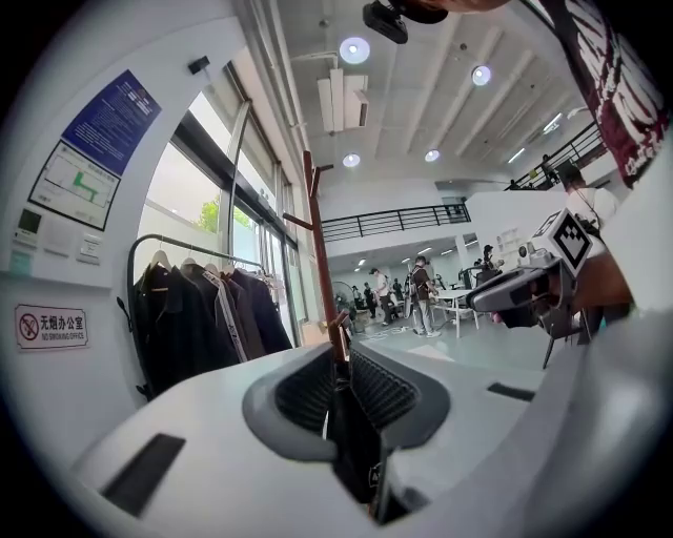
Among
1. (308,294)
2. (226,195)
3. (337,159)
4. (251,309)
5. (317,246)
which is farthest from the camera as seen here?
(337,159)

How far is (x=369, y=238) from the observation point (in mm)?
4881

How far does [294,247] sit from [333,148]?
3341mm

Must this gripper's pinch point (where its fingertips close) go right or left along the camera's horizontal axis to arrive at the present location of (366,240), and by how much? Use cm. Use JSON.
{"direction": "right", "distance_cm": 86.2}

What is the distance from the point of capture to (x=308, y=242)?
4.17 metres

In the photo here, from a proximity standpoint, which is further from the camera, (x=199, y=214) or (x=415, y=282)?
(x=415, y=282)

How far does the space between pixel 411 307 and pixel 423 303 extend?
0.40m

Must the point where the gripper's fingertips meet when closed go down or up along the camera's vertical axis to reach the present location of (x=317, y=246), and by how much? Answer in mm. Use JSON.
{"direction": "up", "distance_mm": 113}

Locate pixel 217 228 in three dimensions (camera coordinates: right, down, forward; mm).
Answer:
(-1158, -377, 1274)

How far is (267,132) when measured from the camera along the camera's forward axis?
8.246 feet

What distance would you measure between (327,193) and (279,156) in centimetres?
209.5

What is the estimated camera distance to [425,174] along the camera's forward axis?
487.2 centimetres

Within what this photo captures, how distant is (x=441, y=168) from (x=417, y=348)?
6274mm

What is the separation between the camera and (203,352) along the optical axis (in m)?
0.38

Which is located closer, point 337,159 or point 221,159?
point 221,159

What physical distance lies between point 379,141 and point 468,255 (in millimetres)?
4927

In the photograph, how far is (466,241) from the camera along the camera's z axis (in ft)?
15.99

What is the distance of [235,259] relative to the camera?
3.042ft

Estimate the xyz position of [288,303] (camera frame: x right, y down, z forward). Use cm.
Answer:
(-92.0, 64.9, 280.3)

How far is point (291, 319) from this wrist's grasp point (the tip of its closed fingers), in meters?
2.93

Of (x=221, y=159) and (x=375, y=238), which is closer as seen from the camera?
(x=221, y=159)

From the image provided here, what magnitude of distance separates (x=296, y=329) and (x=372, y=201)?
439.7 centimetres

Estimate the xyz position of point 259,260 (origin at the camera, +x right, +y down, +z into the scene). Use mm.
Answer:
(-1089, -108, 2038)

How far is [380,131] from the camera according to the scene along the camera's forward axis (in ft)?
12.60

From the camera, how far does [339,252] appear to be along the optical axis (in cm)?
488.9

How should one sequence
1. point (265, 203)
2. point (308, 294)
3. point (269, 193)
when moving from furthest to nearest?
point (308, 294) → point (269, 193) → point (265, 203)

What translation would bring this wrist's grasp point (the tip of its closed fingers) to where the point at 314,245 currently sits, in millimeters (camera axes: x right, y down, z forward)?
(-74, -117, 327)
